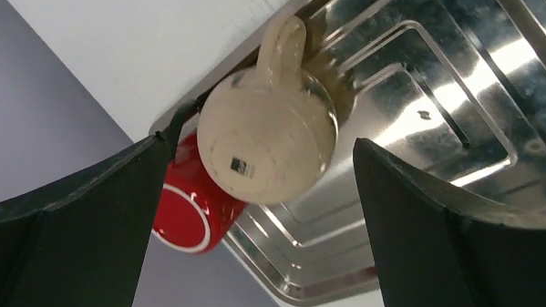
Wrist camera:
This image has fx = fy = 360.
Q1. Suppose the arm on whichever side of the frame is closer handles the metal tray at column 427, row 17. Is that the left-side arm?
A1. No.

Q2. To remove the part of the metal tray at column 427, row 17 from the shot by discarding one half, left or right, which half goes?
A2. Right.

